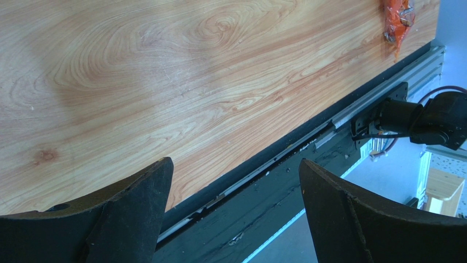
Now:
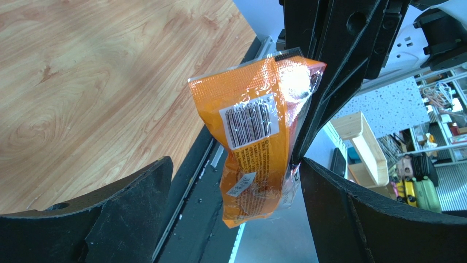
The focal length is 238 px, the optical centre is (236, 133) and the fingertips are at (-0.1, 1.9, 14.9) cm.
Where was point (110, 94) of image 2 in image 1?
[284, 27]
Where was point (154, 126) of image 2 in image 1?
[297, 80]
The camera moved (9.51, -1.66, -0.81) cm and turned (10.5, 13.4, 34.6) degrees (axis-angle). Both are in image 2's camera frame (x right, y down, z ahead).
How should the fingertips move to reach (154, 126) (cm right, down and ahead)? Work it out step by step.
Match in image 1: (297, 80)
Lens distortion: small
Without the rotation = (297, 80) rotated by (-10.5, -13.4, -34.6) degrees = (216, 115)
Shift in x = 216 - 154 = 62 px
Pixels from centre = 216 - 236 = -20 px
Depth = (focal length * move right - pixels from centre * move ahead) / shift = (238 * 9.51 - (-20) * (-0.81)) / 62 = (2263.38 - 16.2) / 62 = 2247.18 / 62 = 36.2 cm
Right of the camera ~ -12.6 cm
Down from the camera ~ -1.1 cm
From the fingertips = (right, down, depth) - fingertips = (-12.6, -1.1, 36.2) - (-0.1, 1.9, 14.9) = (-12.5, -3.0, 21.3) cm
Between the fingers? no
